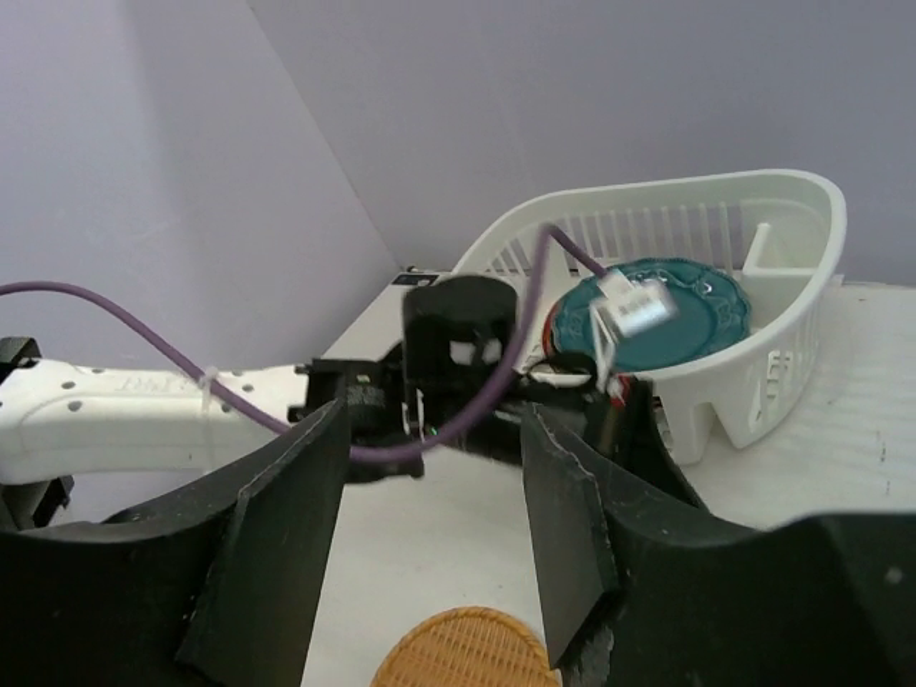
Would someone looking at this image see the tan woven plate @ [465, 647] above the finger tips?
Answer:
no
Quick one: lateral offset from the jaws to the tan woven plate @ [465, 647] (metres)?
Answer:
0.013 metres right
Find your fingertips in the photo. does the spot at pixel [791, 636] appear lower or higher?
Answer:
lower
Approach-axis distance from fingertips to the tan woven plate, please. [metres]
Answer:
0.027 metres
